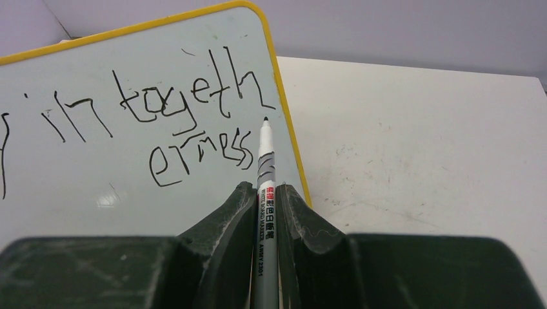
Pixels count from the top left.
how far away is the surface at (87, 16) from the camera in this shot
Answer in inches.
27.6 in.

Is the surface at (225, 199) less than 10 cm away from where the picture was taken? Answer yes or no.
No.

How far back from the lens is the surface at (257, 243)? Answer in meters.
0.109 m.

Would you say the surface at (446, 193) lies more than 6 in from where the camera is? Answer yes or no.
Yes.

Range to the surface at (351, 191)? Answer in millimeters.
406 mm.

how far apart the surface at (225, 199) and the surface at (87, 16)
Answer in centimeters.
69.8 cm.

